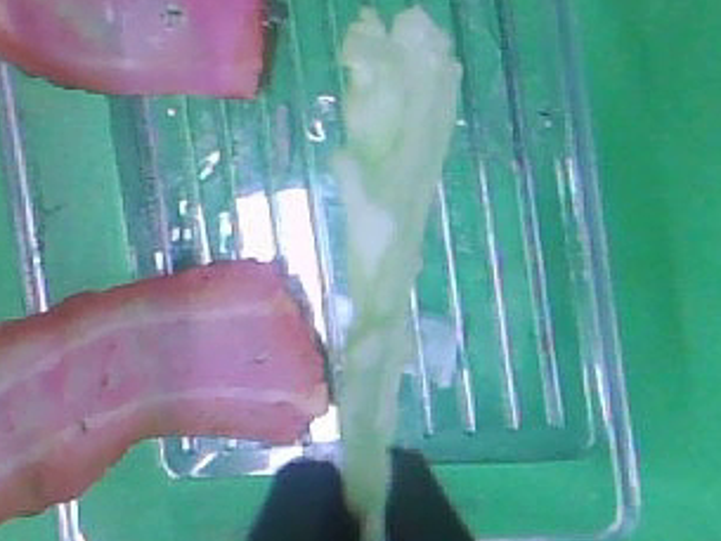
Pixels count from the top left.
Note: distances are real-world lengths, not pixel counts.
- pixel (55, 464) ↔ pixel (140, 60) distance: 4 in.
- pixel (98, 282) camera range: 13 in.
- depth to pixel (681, 499): 12 in.
- pixel (55, 464) distance from viewpoint: 11 in.
- pixel (670, 185) observed depth: 11 in.
